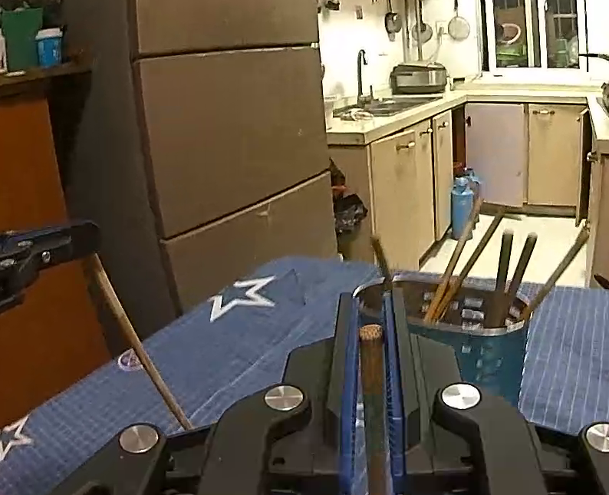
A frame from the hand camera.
From the camera, how far is the point at (600, 460)? Reply in plain English.
=> It's roughly 0.06 m from the lens.
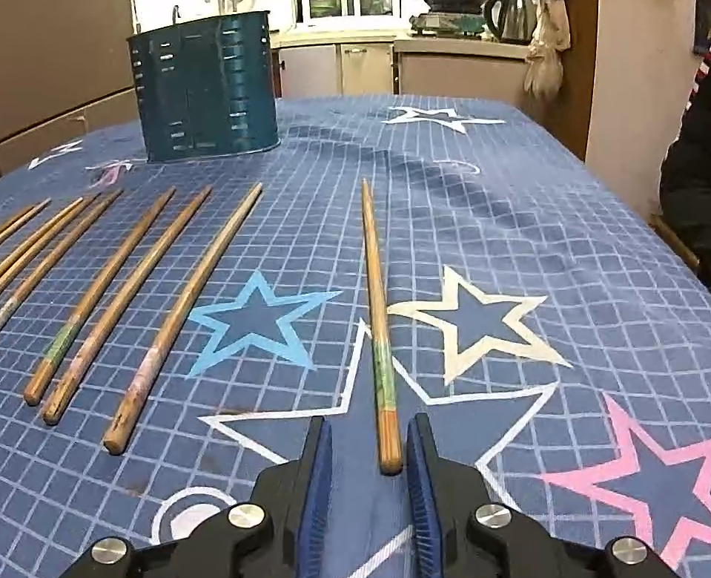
From the camera, how far is the point at (246, 174)? Reply in plain English.
=> It's roughly 0.36 m from the lens.
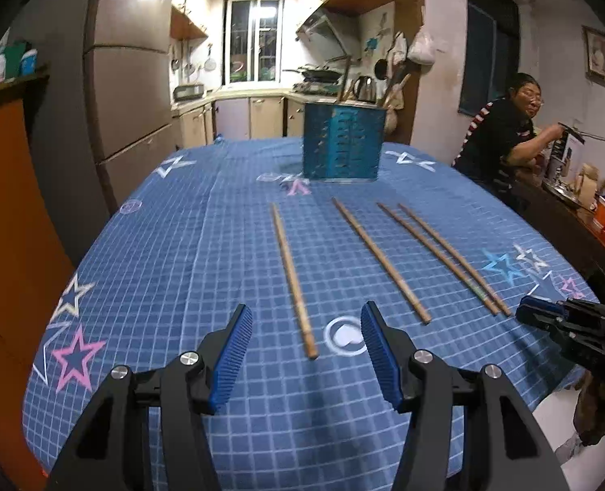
From the camera, how far is the point at (225, 171)? Reply in plain English.
=> It's roughly 0.46 m from the lens.
